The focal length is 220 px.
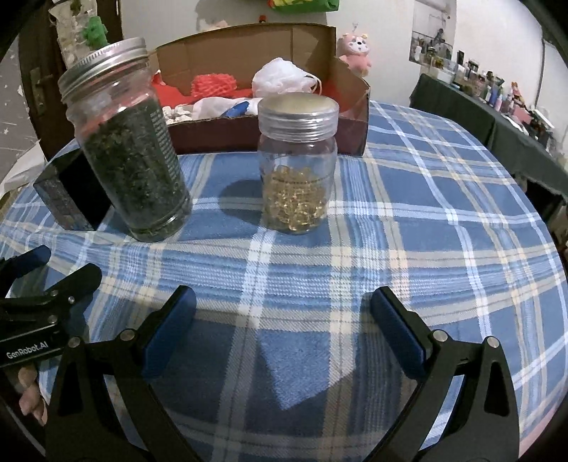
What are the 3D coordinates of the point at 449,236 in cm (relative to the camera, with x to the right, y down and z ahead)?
(12.8, 0.7, 13.2)

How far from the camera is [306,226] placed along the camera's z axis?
139 mm

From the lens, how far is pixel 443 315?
95mm

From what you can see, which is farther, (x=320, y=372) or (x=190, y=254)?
(x=190, y=254)

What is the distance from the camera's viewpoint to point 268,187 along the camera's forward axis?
125mm

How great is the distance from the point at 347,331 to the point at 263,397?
0.172ft

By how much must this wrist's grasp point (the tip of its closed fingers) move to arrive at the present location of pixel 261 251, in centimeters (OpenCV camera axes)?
(-1.3, -2.2, 0.1)

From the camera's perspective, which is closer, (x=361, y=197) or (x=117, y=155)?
(x=117, y=155)

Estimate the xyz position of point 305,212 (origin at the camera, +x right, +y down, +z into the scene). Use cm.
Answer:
(1.4, -0.8, 13.1)

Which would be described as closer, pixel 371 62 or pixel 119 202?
pixel 119 202

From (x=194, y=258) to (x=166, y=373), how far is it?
72 mm

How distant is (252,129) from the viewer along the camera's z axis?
0.599 ft

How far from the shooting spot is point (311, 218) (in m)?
0.14

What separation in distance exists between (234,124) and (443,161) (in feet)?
0.80

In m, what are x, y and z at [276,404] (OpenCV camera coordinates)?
(-0.002, 0.080, 0.075)

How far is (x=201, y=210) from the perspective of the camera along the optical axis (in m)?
0.15

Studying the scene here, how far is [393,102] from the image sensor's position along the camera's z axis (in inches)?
41.05

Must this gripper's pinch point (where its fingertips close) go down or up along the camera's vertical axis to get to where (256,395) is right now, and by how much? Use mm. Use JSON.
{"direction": "down", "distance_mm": 40}

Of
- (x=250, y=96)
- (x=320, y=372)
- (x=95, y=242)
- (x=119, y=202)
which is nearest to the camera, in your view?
(x=320, y=372)

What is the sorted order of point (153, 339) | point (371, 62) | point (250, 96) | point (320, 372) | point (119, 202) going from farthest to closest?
point (371, 62)
point (250, 96)
point (119, 202)
point (320, 372)
point (153, 339)

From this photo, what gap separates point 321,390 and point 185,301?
7.7 centimetres

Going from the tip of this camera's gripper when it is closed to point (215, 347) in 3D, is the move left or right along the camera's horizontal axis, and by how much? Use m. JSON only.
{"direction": "left", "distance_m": 0.034}

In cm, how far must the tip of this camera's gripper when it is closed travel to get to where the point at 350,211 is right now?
7.0

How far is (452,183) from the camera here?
0.581ft

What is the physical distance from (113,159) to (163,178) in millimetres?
36

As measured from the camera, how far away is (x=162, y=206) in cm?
12.5

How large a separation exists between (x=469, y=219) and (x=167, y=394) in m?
0.25
